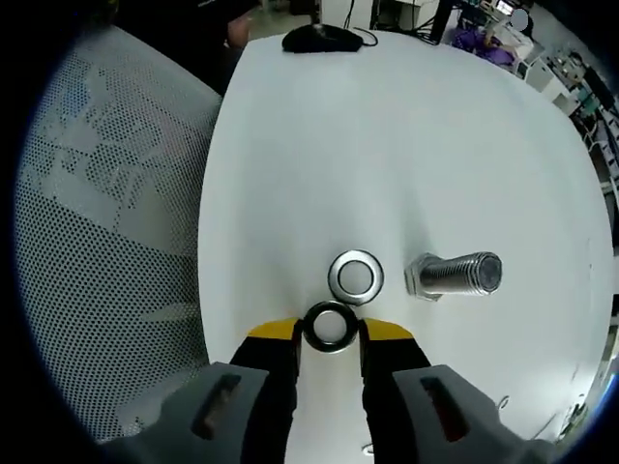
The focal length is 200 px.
Query: Tell me the distance between the camera and the spot at [416, 345].
(A) 4.7 cm
(B) 7.6 cm
Result: B
Query: Give the depth of the spot at [366, 332] relative to the camera.
(A) 5.4 cm
(B) 9.3 cm
Result: B
Query: Give me the direct distance from the spot at [426, 281] to the spot at [197, 88].
(A) 28.3 cm
(B) 14.7 cm
Result: A
